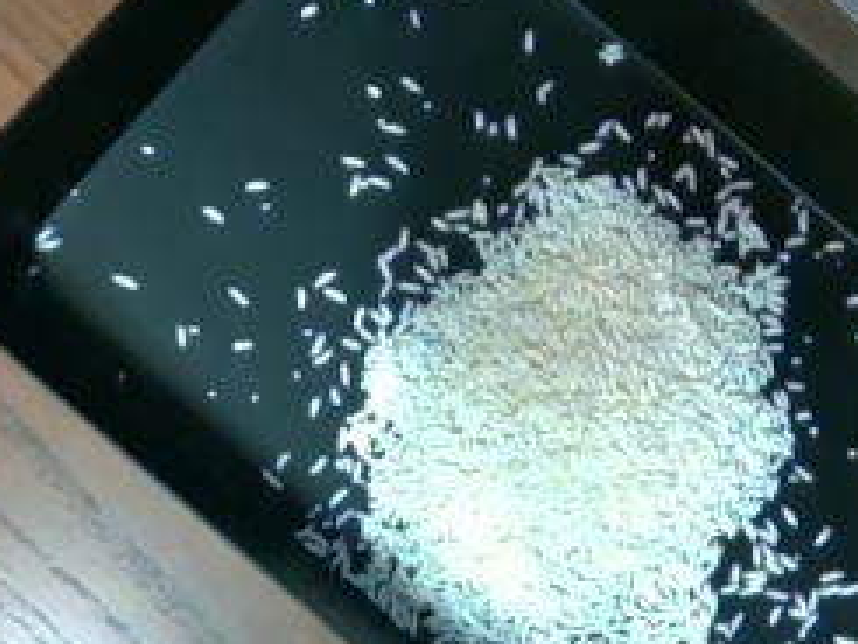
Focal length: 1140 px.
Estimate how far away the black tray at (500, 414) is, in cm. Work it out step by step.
Real size ≈ 19.6 cm
Opposite edges: (326, 617), (807, 57)
Apparent size = √((807 - 326)² + (617 - 57)²) = 738 px
Distance from the camera = focal length · real size / apparent size = 1140 · 19.6 / 738 = 30.3 cm
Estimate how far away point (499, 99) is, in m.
0.318
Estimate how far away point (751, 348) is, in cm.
31.6
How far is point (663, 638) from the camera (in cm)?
31.0
